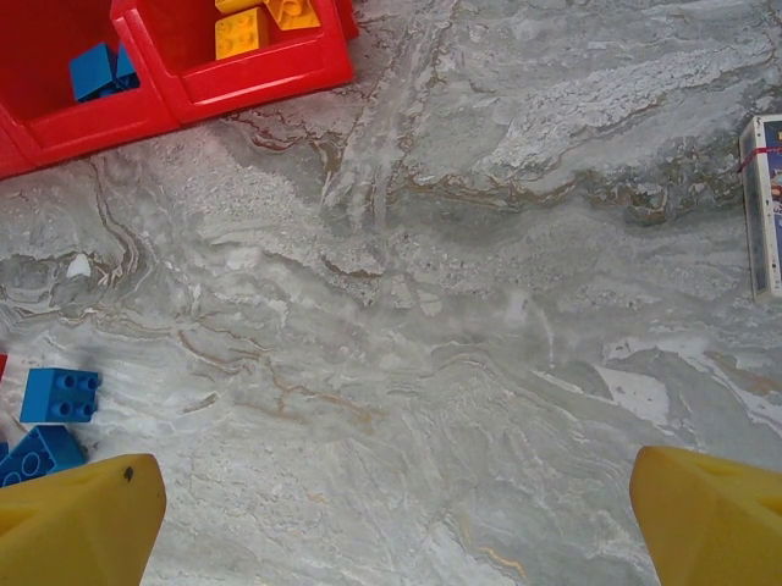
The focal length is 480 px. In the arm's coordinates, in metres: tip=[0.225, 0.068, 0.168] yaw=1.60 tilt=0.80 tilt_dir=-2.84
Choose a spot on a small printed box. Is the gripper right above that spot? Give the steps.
Small printed box: pixel (761, 137)
Spot straight below the gripper: (481, 459)
Error right in the picture ≈ 0.143 m
Error up in the picture ≈ 0.141 m
Picture right, in the arm's axes = (cos(yaw), sin(yaw)) = (cos(1.60), sin(1.60)) = (-0.029, 1.000)
Picture up, in the arm's axes = (-sin(yaw), cos(yaw)) = (-1.000, -0.029)
Move = error right × picture right + error up × picture up = 0.143 × (-0.029, 1.000) + 0.141 × (-1.000, -0.029) = (-0.145, 0.139) m
Target = tip + move = (0.225, 0.068) + (-0.145, 0.139) = (0.080, 0.207) m
Distance to move = √((-0.145)² + 0.139²) = 0.201 m
Lined up (within 0.02 m)? 0.201 ≥ 0.02, so no
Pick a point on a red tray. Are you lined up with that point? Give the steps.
Red tray: pixel (172, 31)
Spot straight below the gripper: (481, 459)
Error right in the picture ≈ -0.169 m
Error up in the picture ≈ 0.259 m
Picture right, in the arm's axes = (cos(yaw), sin(yaw)) = (cos(1.60), sin(1.60)) = (-0.029, 1.000)
Picture up, in the arm's axes = (-sin(yaw), cos(yaw)) = (-1.000, -0.029)
Move = error right × picture right + error up × picture up = -0.169 × (-0.029, 1.000) + 0.259 × (-1.000, -0.029) = (-0.254, -0.177) m
Target = tip + move = (0.225, 0.068) + (-0.254, -0.177) = (-0.029, -0.109) m
Distance to move = √((-0.254)² + (-0.177)²) = 0.310 m
Lined up (within 0.02 m)? 0.310 ≥ 0.02, so no
